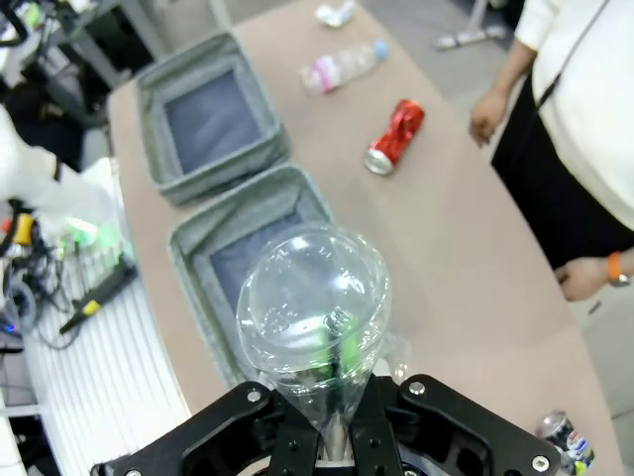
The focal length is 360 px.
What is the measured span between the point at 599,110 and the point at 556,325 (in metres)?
0.330

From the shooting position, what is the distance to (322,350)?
0.099m

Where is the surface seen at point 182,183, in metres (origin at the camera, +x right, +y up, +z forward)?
(-0.200, 0.093, 0.524)

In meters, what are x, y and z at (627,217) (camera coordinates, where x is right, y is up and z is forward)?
(0.440, 0.039, 0.374)

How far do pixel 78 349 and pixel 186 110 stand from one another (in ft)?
1.826

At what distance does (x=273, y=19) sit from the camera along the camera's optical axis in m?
0.707

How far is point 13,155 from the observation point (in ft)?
1.411

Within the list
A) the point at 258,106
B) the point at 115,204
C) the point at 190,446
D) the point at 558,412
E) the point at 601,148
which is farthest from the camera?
the point at 115,204

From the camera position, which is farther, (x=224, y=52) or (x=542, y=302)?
(x=224, y=52)

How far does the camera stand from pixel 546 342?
472 millimetres

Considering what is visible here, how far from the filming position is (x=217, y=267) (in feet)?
1.757

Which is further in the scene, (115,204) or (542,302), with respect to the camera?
(115,204)

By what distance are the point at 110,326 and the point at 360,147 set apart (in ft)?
1.997

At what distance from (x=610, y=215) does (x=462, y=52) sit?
1753mm

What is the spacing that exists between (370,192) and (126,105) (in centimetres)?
53.7

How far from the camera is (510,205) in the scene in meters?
0.541

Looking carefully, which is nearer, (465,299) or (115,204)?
(465,299)

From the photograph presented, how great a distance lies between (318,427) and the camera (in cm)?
8.7

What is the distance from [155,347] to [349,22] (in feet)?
2.596

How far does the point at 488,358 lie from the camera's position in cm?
47.5

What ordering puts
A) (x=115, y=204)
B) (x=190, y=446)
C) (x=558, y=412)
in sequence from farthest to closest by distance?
(x=115, y=204) → (x=558, y=412) → (x=190, y=446)

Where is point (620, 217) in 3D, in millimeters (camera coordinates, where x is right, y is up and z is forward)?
(441, 40, 390)

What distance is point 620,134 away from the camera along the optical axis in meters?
0.323
